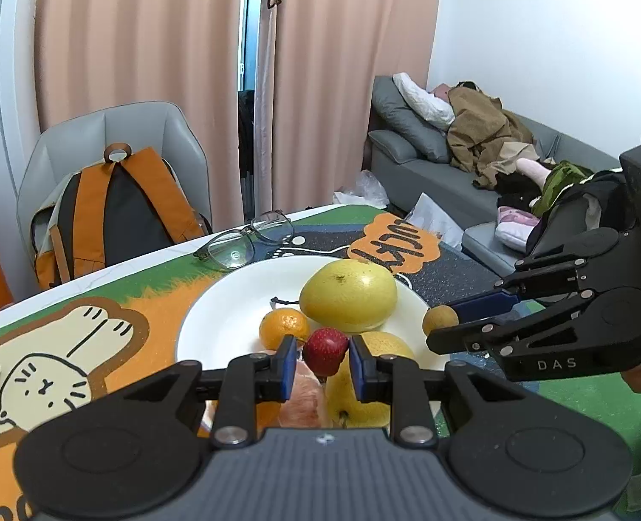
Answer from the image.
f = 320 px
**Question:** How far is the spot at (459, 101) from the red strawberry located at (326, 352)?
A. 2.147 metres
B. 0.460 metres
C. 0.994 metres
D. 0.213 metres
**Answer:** A.

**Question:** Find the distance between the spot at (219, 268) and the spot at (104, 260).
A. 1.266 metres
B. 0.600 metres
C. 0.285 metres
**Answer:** C.

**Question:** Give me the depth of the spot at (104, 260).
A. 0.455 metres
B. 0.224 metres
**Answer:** A.

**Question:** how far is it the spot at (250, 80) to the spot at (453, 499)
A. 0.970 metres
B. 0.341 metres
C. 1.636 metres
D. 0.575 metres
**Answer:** C.

